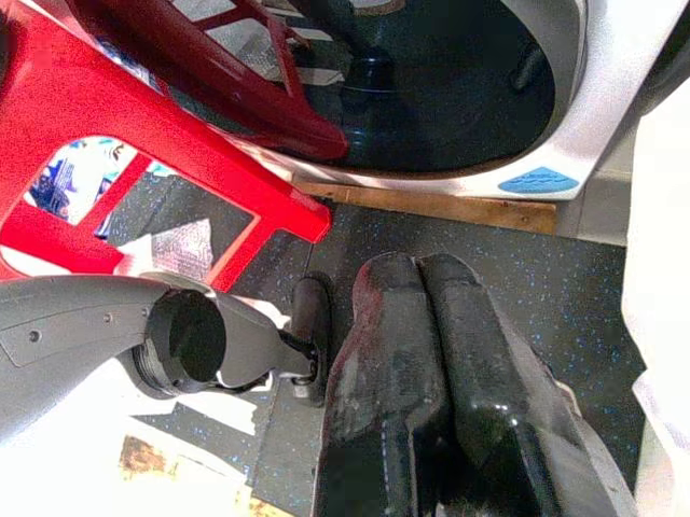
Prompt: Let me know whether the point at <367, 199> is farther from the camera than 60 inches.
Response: no

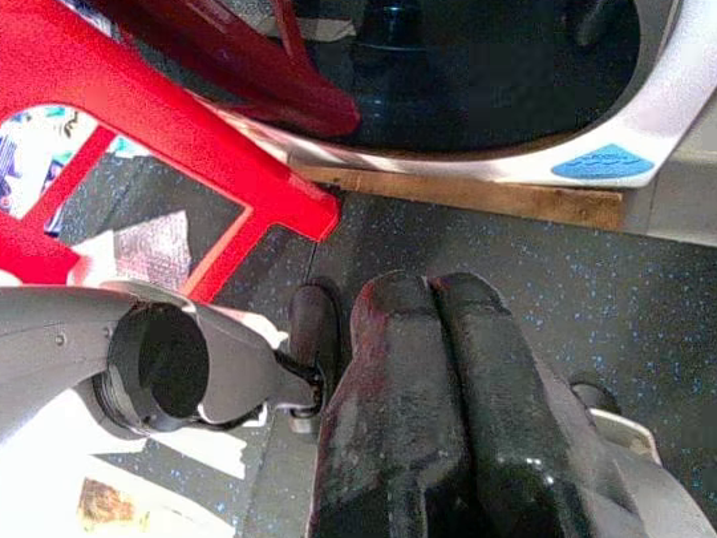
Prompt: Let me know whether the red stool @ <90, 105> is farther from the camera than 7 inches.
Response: yes

